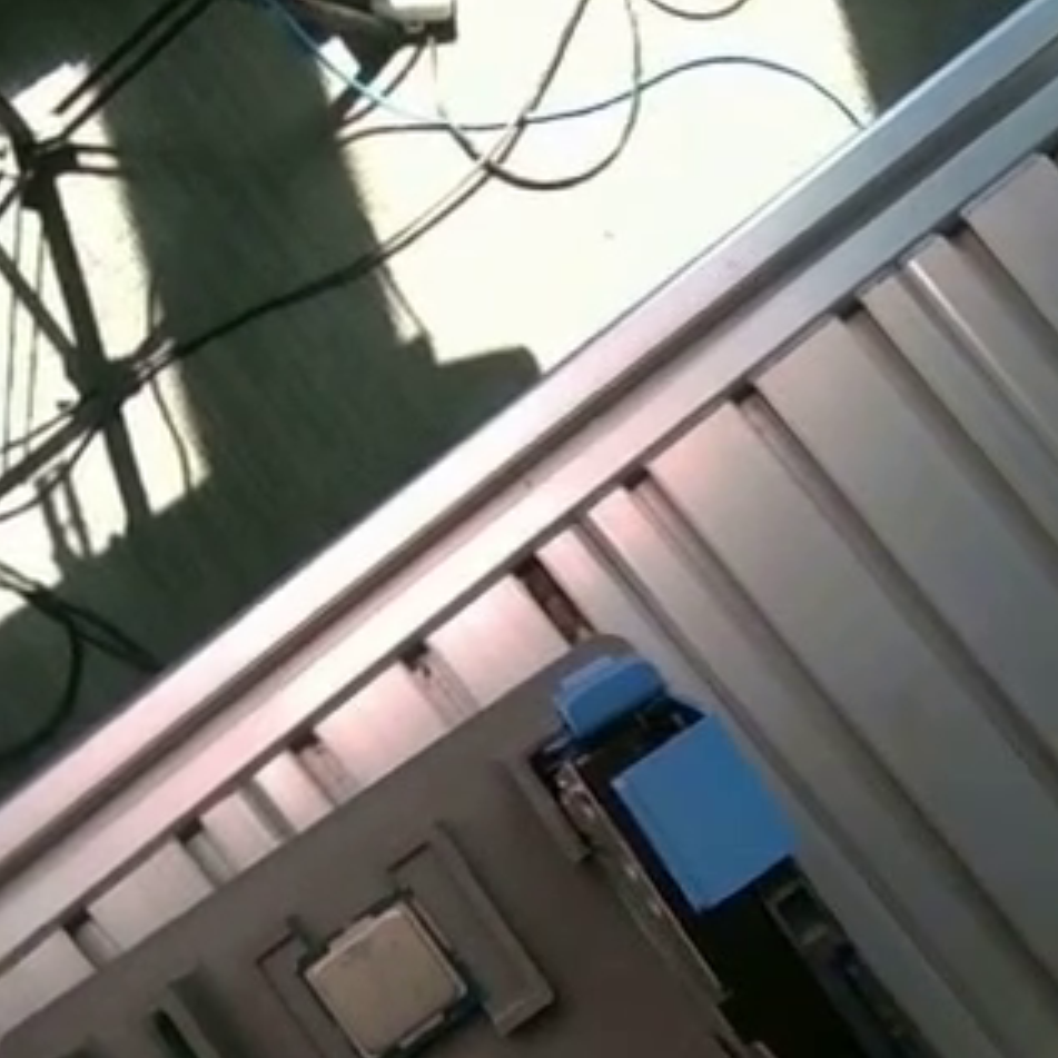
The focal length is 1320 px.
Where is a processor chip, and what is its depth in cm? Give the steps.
Position in the image: (382, 979)
Endpoints: (351, 929), (423, 1037)
Size in pixels = sqrt((423 - 351)**2 + (1037 - 929)**2) = 130 px
True size ~ 3.4 cm
Depth = focal length * true size / size in pixels = 1320 * 3.4 / 130 = 34.5 cm
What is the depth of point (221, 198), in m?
1.232
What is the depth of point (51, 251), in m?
1.224
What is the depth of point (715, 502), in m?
0.377
